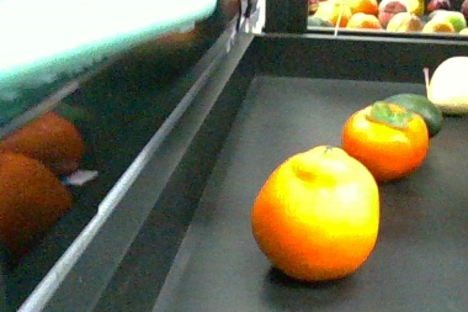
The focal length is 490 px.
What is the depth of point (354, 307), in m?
0.32
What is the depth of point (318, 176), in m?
0.32
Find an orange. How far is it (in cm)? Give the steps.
Pixel: (314, 216)
Edge pixels: (280, 269), (358, 162)
Size in the image = √((358 − 280)² + (269 − 162)²) = 132 px
Real size ≈ 9.0 cm
Distance = focal length × real size ÷ size in the image = 490 × 9.0 ÷ 132 = 33.4 cm
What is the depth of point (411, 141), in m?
0.47
